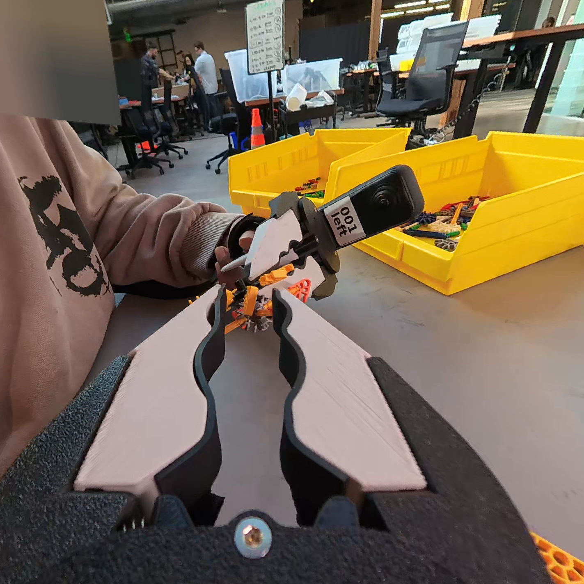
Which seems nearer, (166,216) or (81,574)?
(81,574)

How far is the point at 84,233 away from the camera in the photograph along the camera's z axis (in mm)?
343

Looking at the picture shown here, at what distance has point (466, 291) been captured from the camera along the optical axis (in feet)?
1.268

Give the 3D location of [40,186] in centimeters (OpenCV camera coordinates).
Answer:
(-25.1, -10.3, 31.1)

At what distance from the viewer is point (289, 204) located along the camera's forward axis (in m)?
0.277

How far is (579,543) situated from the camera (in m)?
0.175

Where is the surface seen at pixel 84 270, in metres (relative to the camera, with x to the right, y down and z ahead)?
(-0.224, -0.022, 0.332)

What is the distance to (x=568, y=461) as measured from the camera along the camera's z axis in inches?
8.45

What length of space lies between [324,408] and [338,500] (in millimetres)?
23

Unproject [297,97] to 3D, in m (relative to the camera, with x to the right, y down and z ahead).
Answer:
(0.004, -1.333, 2.494)

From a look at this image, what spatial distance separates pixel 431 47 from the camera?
3.532 metres

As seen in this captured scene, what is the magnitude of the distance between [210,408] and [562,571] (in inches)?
7.82

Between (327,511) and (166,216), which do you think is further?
(166,216)

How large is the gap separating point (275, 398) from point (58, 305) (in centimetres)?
20.3

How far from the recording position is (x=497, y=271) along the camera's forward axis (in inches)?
15.67

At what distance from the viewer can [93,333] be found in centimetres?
31.0

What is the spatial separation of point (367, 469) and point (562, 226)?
45.0 centimetres

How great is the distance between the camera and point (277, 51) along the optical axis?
2068 mm

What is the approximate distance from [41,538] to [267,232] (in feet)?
0.649

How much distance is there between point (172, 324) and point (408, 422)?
7.4cm
